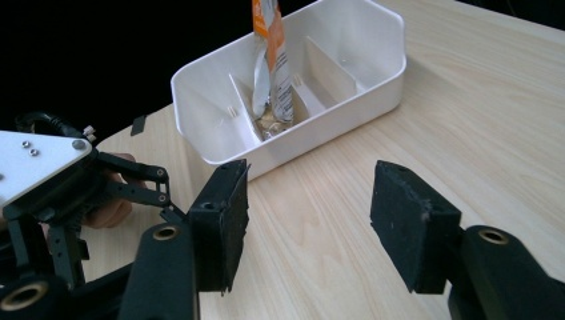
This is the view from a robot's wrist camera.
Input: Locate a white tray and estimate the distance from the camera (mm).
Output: (347, 108), 284 millimetres
